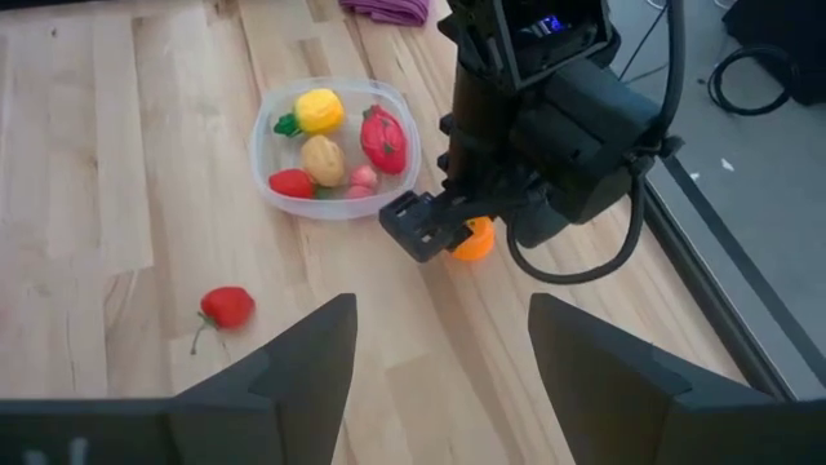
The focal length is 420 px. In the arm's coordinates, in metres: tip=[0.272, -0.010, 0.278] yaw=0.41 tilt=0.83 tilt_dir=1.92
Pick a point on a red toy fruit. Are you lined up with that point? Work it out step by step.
Red toy fruit: pixel (227, 306)
Spot straight below the gripper: (397, 407)
Gap right in the picture ~ -0.154 m
Gap up in the picture ~ 0.077 m
Picture right, in the arm's axes = (cos(yaw), sin(yaw)) = (cos(0.41), sin(0.41)) = (0.917, 0.399)
Picture up, in the arm's axes = (-sin(yaw), cos(yaw)) = (-0.399, 0.917)
Move = gap right * picture right + gap up * picture up = -0.154 * (0.917, 0.399) + 0.077 * (-0.399, 0.917) = (-0.172, 0.009) m
Goal = tip + move = (0.272, -0.010) + (-0.172, 0.009) = (0.100, -0.001) m
Distance to move = sqrt((-0.172)**2 + 0.009**2) = 0.172 m
Lined up (within 0.02 m)? 0.172 >= 0.02, so no
